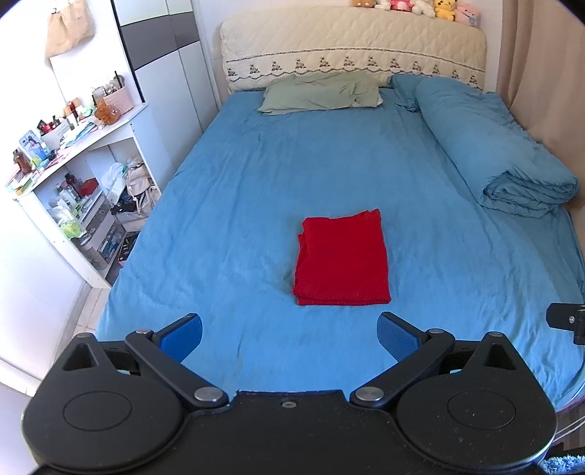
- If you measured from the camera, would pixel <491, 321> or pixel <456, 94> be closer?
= pixel <491, 321>
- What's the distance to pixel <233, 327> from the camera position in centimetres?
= 58.1
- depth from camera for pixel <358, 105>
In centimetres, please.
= 124.4
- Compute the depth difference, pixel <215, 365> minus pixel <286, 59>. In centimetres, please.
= -88.4
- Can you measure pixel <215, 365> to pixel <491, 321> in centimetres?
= 64.3
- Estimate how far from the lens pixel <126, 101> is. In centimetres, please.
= 86.5
